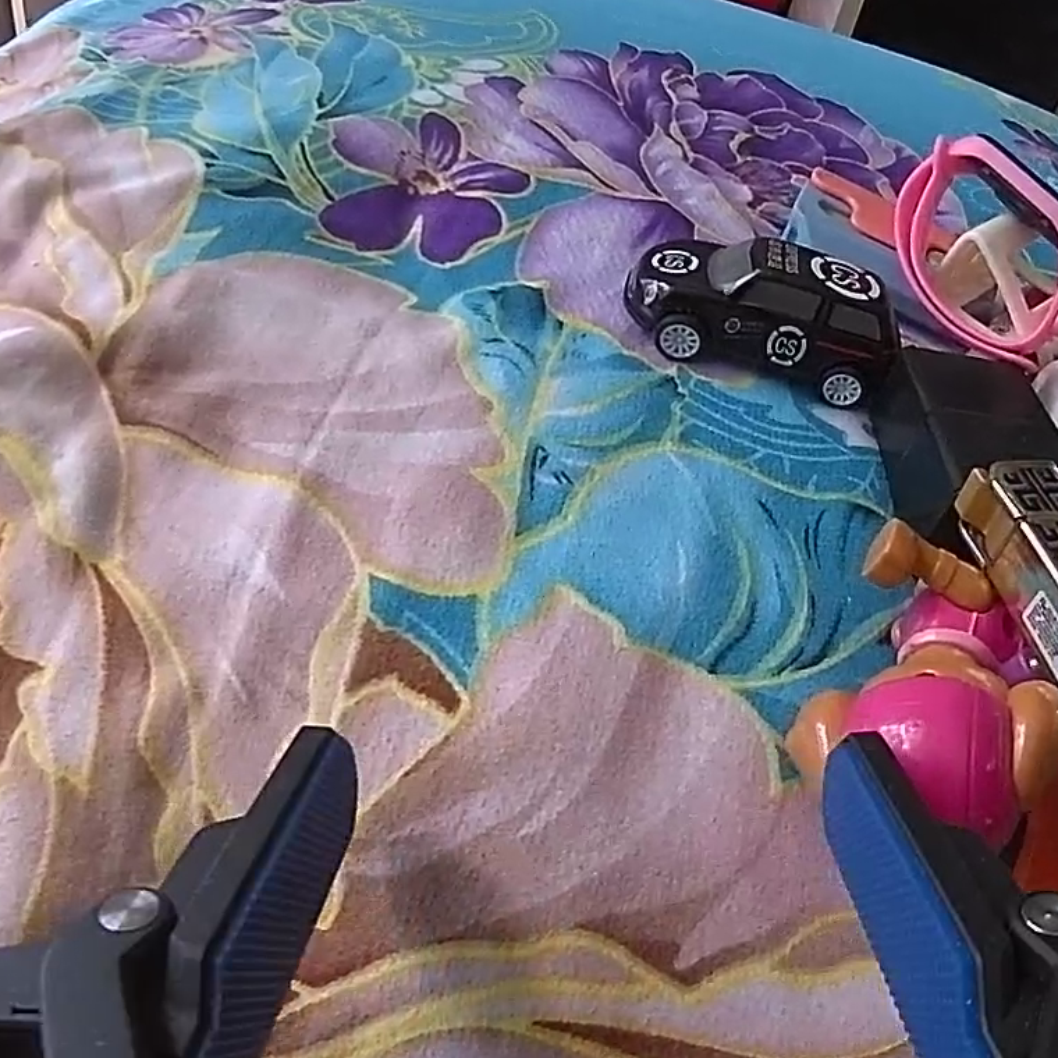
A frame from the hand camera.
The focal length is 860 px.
**Question:** After the wrist spins the camera 180 degrees about its viewing axis, where does the pink watch at (1019,327) appear, right or left?
**Answer:** left

**Question:** Suppose the black toy car at (763,301) was accidentally set down in the pink watch at (1019,327)'s spot. To return it, should it go left or right in this view?
**Answer:** left

